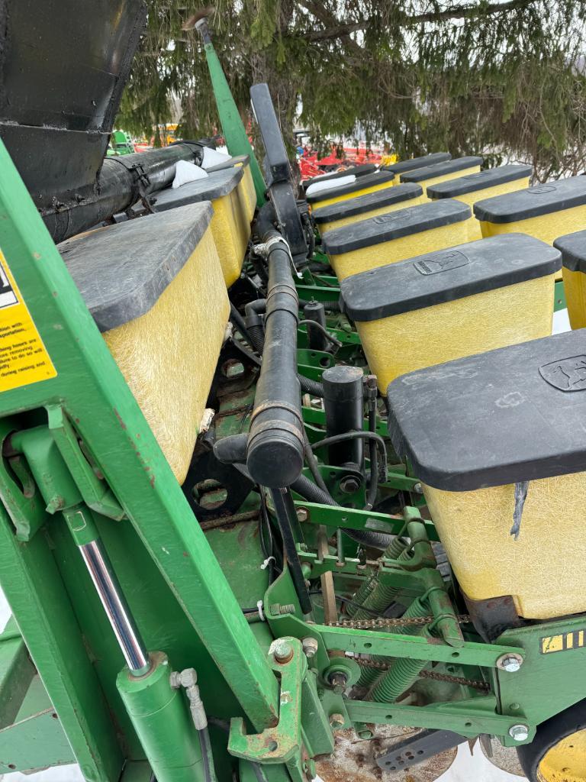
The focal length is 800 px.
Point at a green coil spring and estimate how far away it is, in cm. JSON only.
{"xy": [402, 664], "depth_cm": 167.7}
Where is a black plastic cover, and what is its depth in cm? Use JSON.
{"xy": [446, 276], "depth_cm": 196.7}
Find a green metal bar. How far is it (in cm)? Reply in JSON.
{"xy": [410, 647], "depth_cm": 156.7}
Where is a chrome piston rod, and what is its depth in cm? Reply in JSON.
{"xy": [117, 607], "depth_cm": 119.5}
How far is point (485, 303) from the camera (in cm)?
193.5
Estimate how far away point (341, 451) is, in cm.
203.4
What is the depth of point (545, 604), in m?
1.503
